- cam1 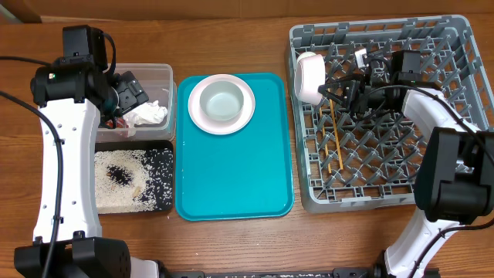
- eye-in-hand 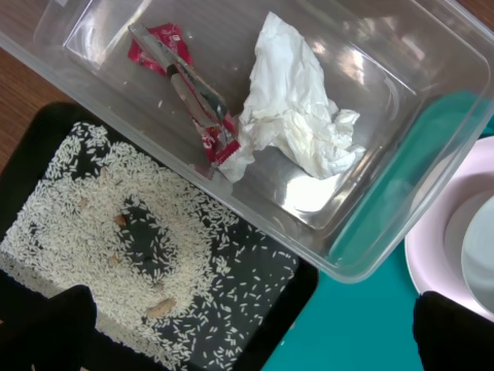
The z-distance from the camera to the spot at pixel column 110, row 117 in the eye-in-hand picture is 0.21 m.
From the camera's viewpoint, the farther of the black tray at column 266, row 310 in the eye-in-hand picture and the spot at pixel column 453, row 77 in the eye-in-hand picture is the black tray at column 266, row 310 in the eye-in-hand picture.
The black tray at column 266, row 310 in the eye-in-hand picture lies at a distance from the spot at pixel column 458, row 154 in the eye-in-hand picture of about 0.21 m.
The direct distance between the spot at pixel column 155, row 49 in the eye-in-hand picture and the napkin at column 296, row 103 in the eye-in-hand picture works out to 0.12 m.
